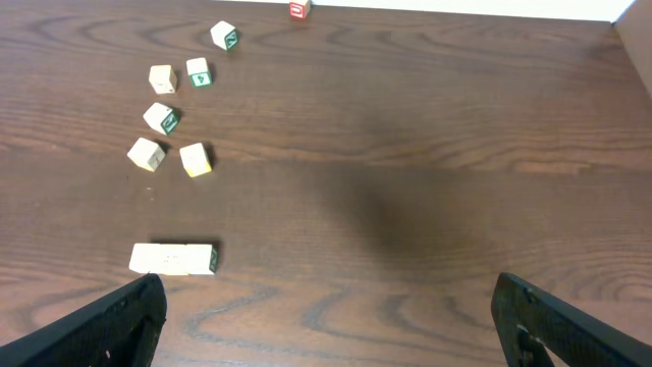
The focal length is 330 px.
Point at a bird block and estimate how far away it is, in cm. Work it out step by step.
Position in the image: (146, 153)
Edges: (138, 165), (155, 142)
Apparent size = √((155 - 138)² + (165 - 142)²) = 29 px
True size ≈ 3.8 cm
Distance = focal length × true size / apparent size = 330 × 3.8 / 29 = 43.2 cm
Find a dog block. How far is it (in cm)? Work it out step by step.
Position in the image: (161, 72)
Edges: (163, 65), (163, 93)
Apparent size = 93 - 65 = 28 px
True size ≈ 4.1 cm
Distance = focal length × true size / apparent size = 330 × 4.1 / 28 = 48.3 cm
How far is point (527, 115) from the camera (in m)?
0.532
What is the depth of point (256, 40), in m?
0.585
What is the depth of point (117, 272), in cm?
40.5
